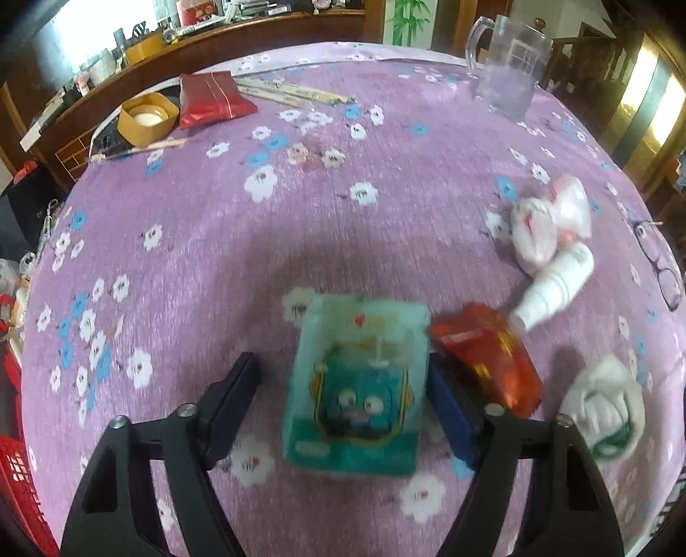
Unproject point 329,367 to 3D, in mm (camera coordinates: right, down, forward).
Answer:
(-5, 32, 102)

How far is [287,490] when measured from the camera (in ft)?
0.306

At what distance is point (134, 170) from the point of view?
196 millimetres

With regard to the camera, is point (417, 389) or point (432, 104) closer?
point (417, 389)

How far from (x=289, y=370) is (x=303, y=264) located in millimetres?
58

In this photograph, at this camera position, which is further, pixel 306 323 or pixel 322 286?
pixel 322 286

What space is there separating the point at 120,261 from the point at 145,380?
0.321 ft

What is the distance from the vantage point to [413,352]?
103 mm

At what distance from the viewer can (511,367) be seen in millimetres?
86

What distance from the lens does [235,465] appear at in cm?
9.7

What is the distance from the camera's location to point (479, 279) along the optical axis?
0.465 ft

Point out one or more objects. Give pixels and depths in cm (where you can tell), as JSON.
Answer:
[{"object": "white bottle", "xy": [557, 285], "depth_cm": 12.0}, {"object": "teal packet", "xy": [358, 388], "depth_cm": 9.8}, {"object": "knotted plastic bag", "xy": [549, 223], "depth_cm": 12.8}, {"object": "red basket", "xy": [16, 484]}, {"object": "red pouch", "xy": [212, 99], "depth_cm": 21.4}, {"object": "crumpled white tissue", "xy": [604, 411]}]

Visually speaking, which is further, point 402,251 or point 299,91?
point 299,91

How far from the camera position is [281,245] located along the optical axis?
0.491 ft

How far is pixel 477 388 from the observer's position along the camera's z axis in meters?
0.090

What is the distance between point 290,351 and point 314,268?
0.154 ft

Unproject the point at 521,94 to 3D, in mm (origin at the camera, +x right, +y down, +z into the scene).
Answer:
(248, -265, 223)

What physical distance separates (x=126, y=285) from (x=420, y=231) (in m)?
0.201
